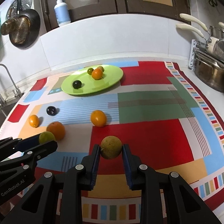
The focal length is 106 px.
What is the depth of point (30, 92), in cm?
38.9
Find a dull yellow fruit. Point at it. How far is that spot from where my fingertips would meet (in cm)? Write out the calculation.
Where the fingertips would meet: at (112, 147), depth ≈ 12.9 cm
Dull yellow fruit: at (111, 146), depth ≈ 10.7 cm
Ahead = object depth - fingertip depth = 10.7 - 12.9 = -2.2 cm
Right of the fingertips ≈ -0.1 cm
Down from the fingertips ≈ -0.7 cm
Total distance = √(ahead² + right² + down²) = √((-2.2)² + (-0.1)² + (-0.7)²) = 2.3 cm
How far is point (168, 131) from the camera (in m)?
0.185
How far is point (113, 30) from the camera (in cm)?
32.4
